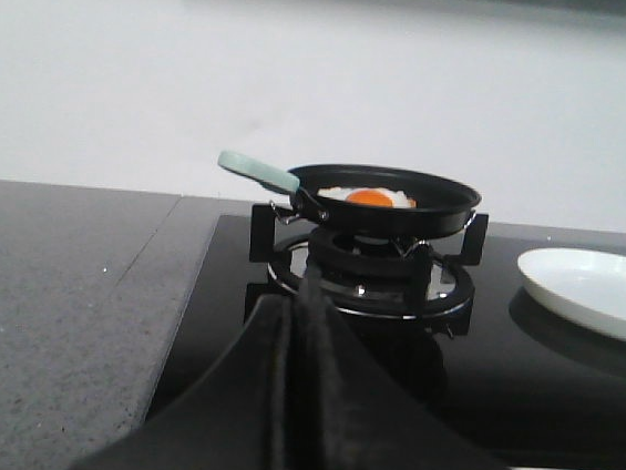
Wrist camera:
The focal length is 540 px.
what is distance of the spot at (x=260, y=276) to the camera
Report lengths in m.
0.465 m
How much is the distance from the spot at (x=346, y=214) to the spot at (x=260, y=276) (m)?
0.113 m
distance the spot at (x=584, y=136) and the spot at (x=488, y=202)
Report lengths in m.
0.152 m
